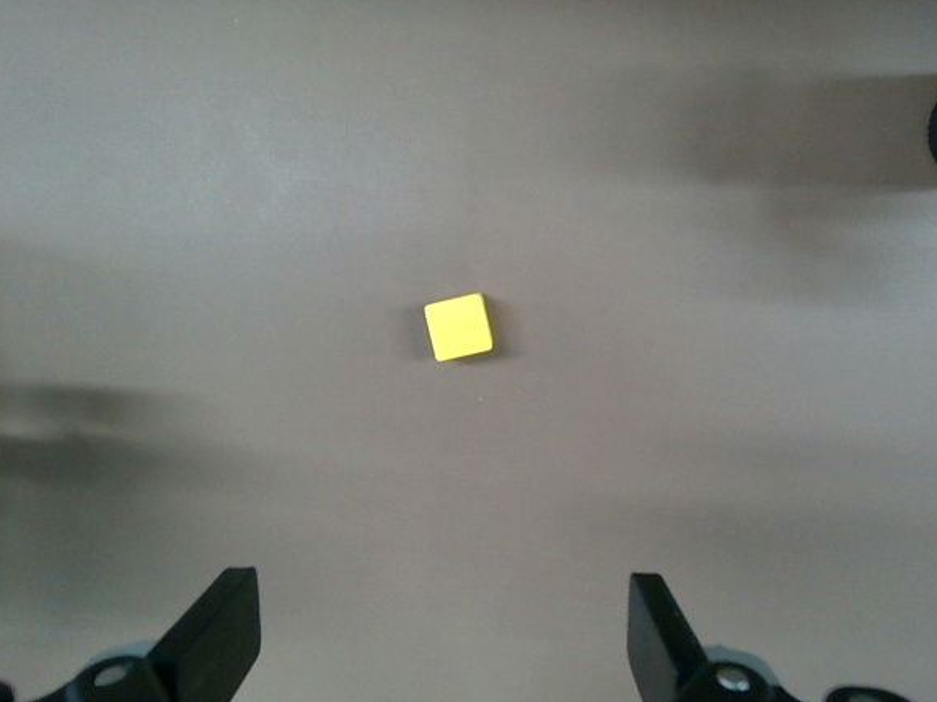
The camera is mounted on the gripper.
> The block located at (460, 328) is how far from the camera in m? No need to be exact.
0.54 metres.
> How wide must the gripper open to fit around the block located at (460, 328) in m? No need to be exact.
0.06 metres.
